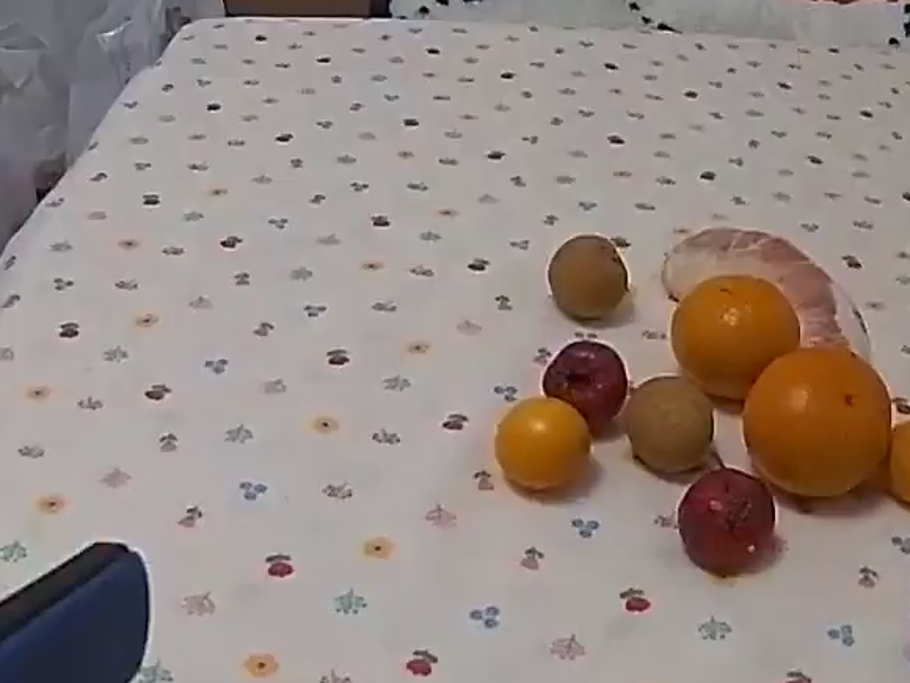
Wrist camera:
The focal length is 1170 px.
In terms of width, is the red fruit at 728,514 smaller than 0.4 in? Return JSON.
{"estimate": false}
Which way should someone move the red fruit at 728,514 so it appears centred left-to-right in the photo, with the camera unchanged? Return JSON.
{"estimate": "left"}
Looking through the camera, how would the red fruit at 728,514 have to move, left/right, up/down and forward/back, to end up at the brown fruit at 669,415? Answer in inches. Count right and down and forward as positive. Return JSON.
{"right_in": -0.5, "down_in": -0.9, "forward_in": 1.1}
